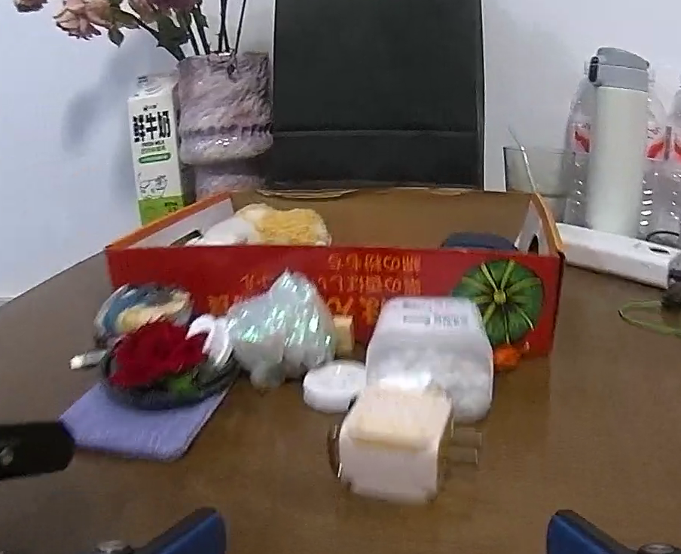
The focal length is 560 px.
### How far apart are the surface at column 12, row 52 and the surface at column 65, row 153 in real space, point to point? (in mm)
263

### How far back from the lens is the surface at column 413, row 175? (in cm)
64.2

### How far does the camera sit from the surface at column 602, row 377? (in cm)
31.2

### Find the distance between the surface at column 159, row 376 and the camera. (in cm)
29.6

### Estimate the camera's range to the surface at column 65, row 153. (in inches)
36.2

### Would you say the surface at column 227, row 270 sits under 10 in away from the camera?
Nope

